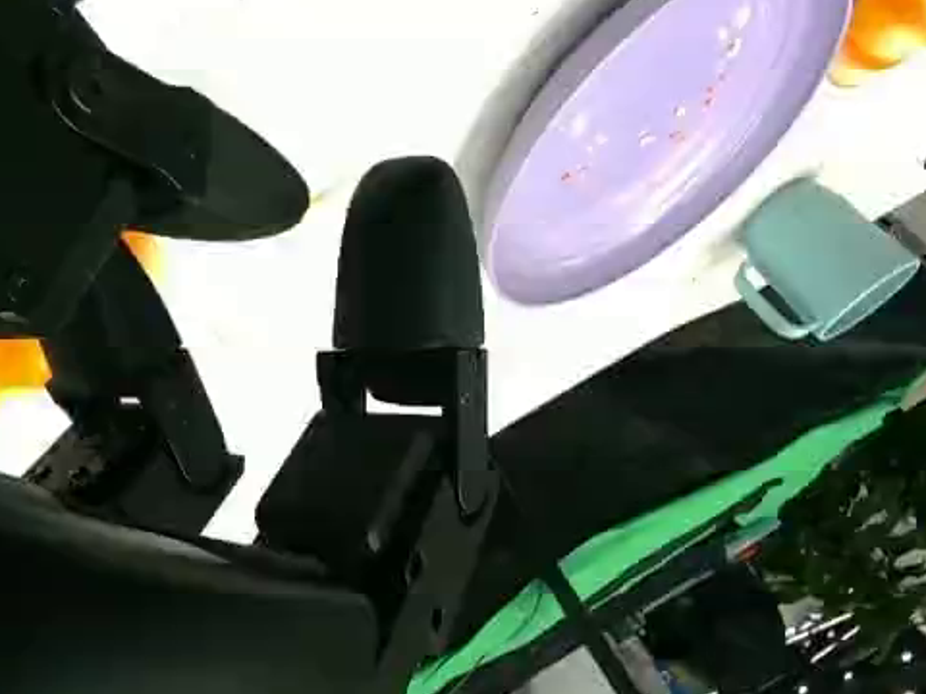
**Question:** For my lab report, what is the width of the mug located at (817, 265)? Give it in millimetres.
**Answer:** 116 mm

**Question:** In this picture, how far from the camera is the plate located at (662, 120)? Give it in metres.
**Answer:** 0.364 m

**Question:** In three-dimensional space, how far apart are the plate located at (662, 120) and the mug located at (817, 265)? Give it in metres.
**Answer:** 0.212 m

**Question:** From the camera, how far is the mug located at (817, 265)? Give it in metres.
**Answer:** 0.504 m

